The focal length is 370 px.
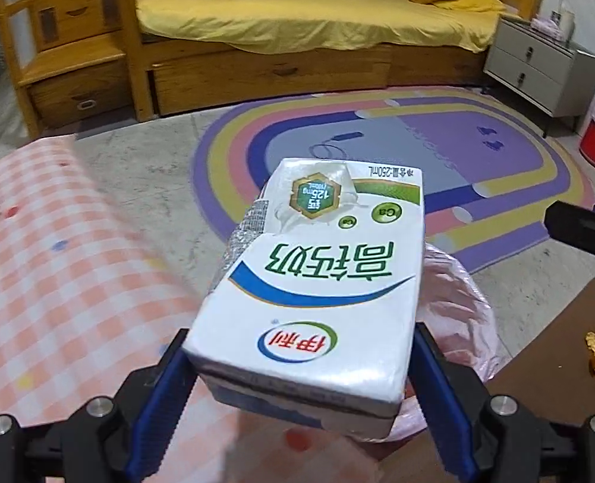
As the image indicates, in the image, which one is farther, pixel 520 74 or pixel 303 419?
pixel 520 74

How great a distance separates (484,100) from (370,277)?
176.2 cm

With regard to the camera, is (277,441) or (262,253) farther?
(277,441)

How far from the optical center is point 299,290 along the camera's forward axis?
0.375ft

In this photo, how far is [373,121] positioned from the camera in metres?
1.23

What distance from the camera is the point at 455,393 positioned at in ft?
0.26

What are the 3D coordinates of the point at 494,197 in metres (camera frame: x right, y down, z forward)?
(0.596, -0.135, 0.989)

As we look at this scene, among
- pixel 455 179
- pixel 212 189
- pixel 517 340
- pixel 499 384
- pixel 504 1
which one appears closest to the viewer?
pixel 499 384

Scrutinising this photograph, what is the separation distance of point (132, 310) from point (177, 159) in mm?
907

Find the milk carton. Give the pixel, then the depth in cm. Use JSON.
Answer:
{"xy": [314, 295], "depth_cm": 11.2}

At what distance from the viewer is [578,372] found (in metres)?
0.30

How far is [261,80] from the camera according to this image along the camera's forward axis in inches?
49.01

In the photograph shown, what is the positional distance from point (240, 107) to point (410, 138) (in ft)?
2.01

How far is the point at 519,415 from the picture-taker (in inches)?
2.57

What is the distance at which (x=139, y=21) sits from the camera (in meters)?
0.94

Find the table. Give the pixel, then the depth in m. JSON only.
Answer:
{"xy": [5, 319], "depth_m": 0.189}

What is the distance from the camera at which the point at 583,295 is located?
388mm

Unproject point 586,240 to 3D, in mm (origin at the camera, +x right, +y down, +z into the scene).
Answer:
(128, -1, 125)

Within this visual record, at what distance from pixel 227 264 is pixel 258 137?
105.1cm
